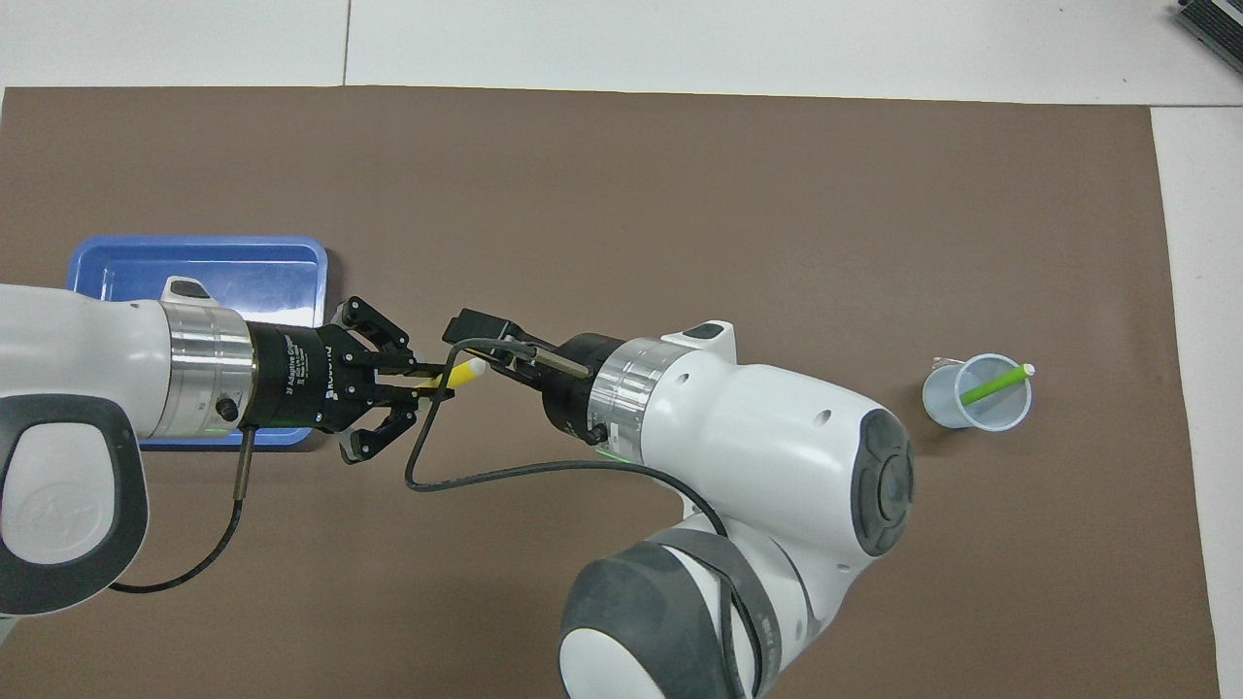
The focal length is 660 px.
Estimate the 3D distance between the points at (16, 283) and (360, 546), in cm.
58.5
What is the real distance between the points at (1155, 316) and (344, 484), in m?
1.09
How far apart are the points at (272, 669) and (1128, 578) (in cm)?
108.1
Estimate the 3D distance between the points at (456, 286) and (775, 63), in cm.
54.6
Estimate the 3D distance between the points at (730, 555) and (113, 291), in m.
0.93
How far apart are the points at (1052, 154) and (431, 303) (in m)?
0.88
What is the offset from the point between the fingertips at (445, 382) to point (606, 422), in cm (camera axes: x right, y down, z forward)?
15.0, 1.5, -19.3
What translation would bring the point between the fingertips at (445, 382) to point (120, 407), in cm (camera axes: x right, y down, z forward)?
-12.3, 0.2, -22.6
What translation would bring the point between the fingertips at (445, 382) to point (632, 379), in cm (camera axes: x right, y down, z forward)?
16.6, -1.2, -20.0
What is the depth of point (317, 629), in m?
0.82
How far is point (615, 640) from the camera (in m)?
0.31
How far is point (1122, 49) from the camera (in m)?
0.95
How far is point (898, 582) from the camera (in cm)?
84.7
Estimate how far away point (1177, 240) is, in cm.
91.6
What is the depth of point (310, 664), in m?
0.82
